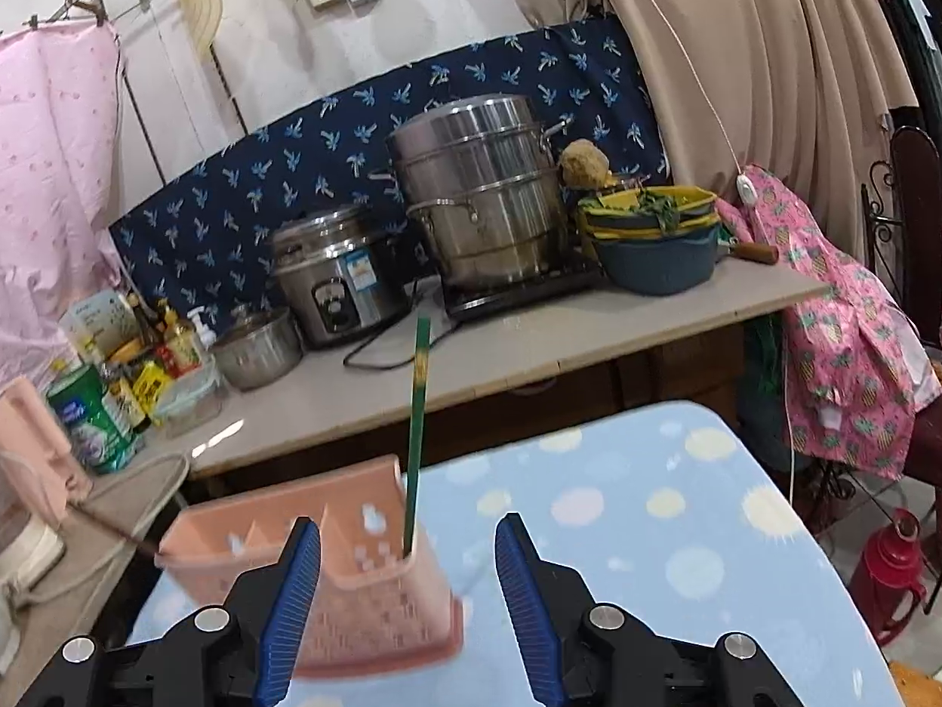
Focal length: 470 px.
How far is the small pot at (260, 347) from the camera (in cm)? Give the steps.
Actual size ≈ 17.2 cm
Edges: (216, 358), (296, 329)
Size in the image = √((296 - 216)² + (358 - 329)²) = 85 px
Distance = focal length × actual size / size in the image = 470 × 17.2 / 85 = 95.1 cm
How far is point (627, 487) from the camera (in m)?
0.392
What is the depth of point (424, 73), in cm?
87.3
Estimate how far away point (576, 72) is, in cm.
81.9
